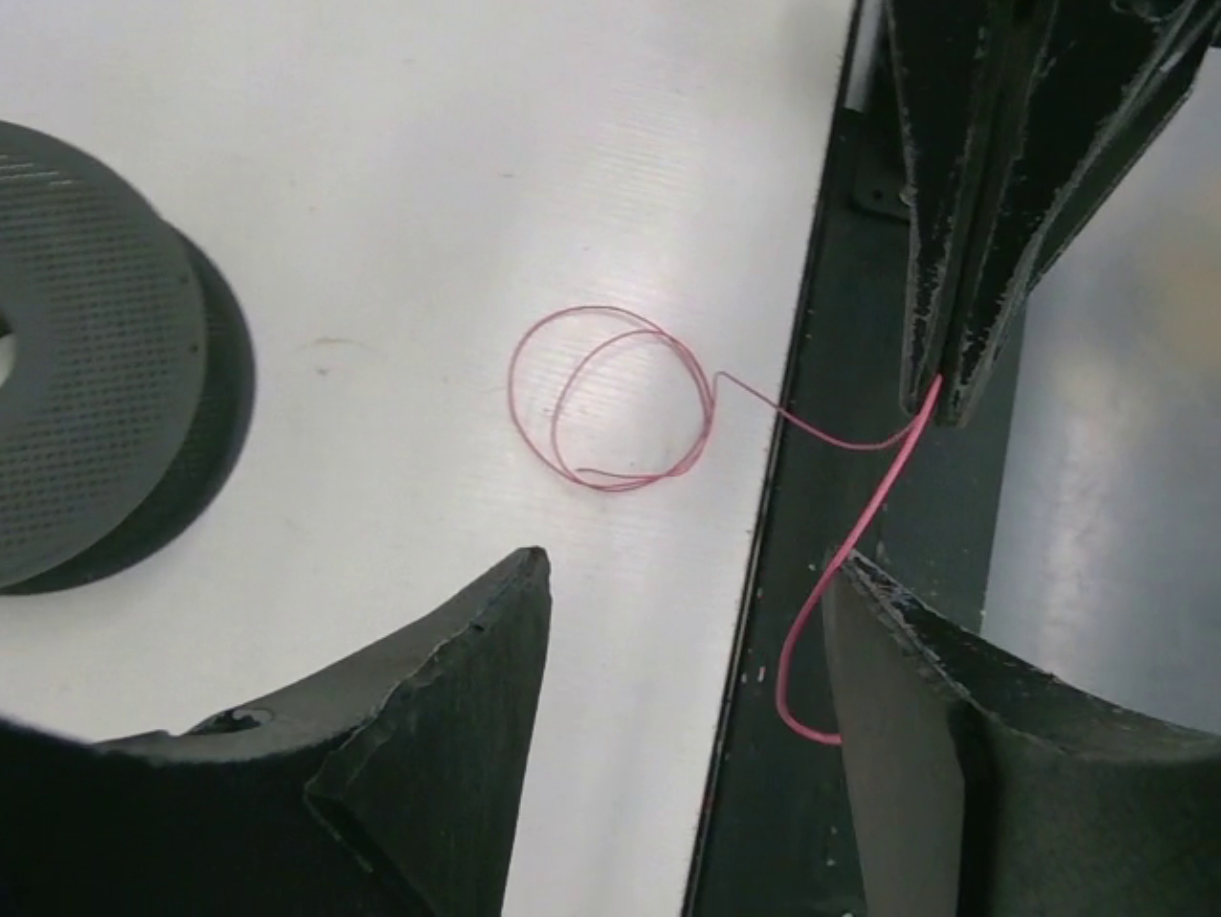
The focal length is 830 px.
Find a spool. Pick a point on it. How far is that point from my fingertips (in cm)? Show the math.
Where the fingertips would meet: pixel (691, 570), depth ≈ 14.9 cm
Spool: pixel (54, 468), depth ≈ 33.1 cm
Ahead = object depth - fingertip depth = 33.1 - 14.9 = 18.2 cm
Right of the fingertips ≈ -25.9 cm
Down from the fingertips ≈ -1.8 cm
Total distance = √(ahead² + right² + down²) = √(18.2² + (-25.9)² + (-1.8)²) = 31.7 cm
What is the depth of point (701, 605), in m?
0.435
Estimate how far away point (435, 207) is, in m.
0.437
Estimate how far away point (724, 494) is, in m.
0.445
